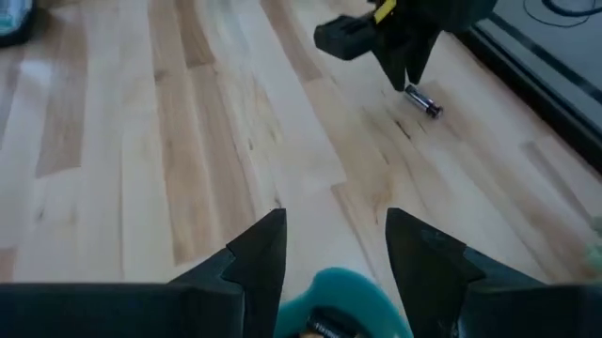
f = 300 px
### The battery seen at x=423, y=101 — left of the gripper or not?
No.

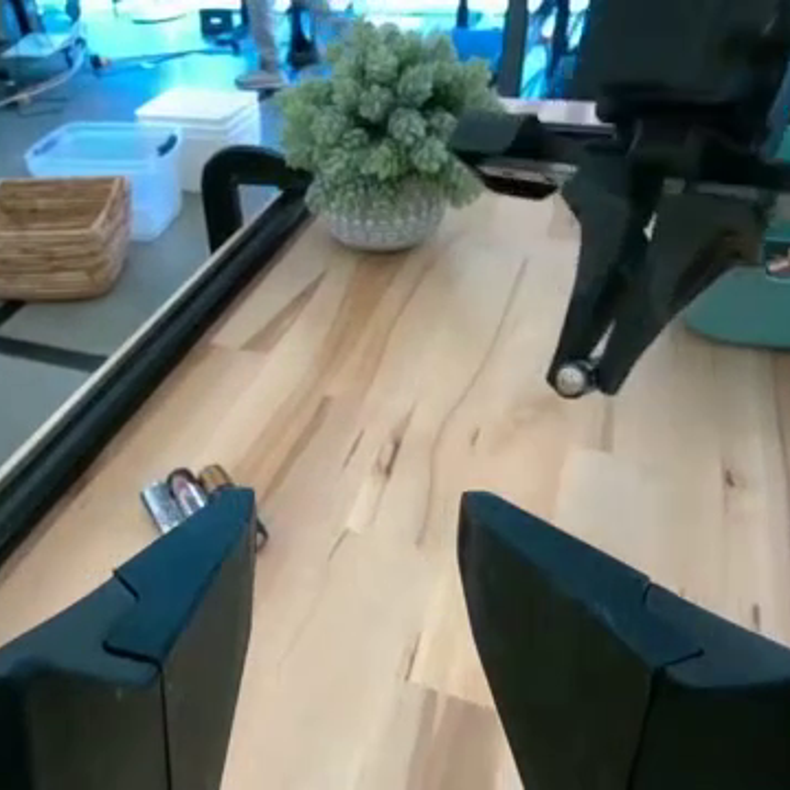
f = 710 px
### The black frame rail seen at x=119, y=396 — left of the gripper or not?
Yes.

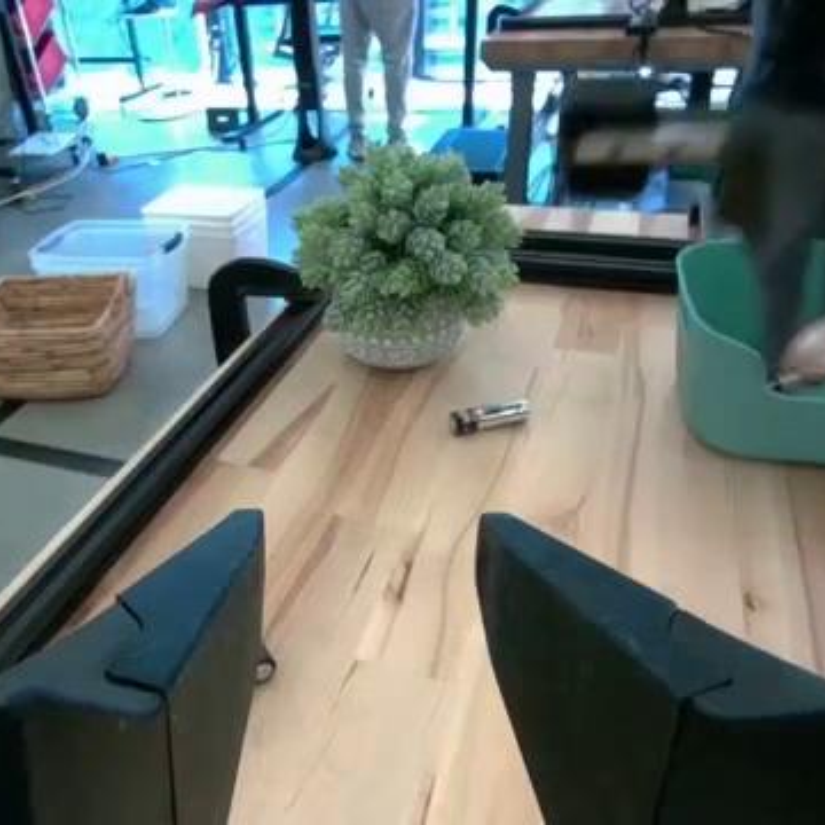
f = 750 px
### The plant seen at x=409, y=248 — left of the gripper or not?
No.

